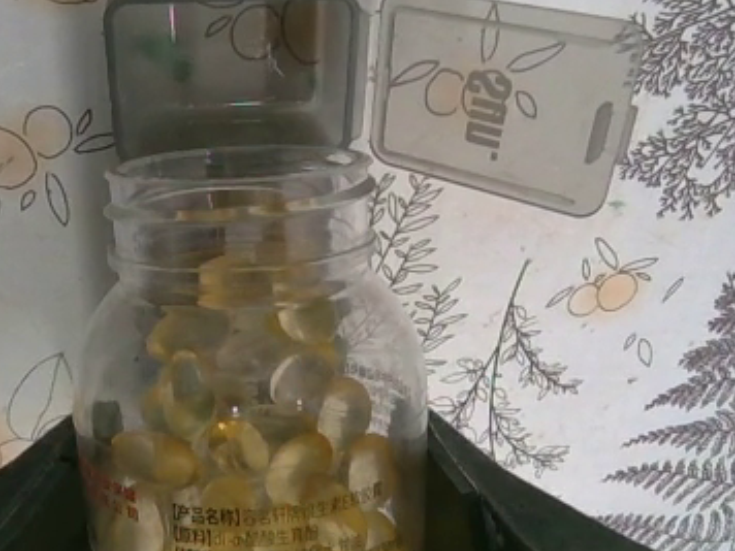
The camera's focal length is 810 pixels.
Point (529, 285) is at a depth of 19cm.
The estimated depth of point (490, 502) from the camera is 10cm.
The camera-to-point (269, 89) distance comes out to 14cm.
